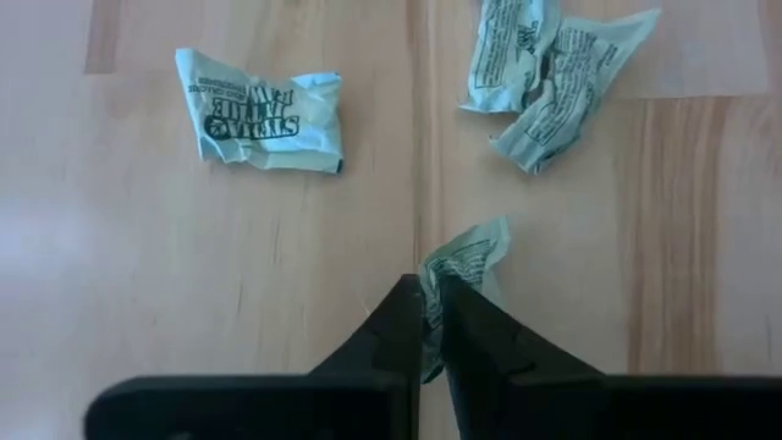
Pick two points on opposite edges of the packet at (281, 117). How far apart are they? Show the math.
Physical span: about 4.5 cm
Edge pixels: (188, 102), (338, 127)
Apparent span = sqrt((338 - 188)^2 + (127 - 102)^2) = 152 px
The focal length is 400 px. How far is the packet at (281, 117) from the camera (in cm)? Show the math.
Depth = focal length * physical span / apparent span = 400 * 4.5 / 152 = 11.8 cm
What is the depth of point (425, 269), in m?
0.108
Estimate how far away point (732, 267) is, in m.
0.103
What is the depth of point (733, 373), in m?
0.099
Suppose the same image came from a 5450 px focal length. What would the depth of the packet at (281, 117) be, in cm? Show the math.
Depth = focal length * physical span / apparent span = 5450 * 4.5 / 152 = 161.3 cm
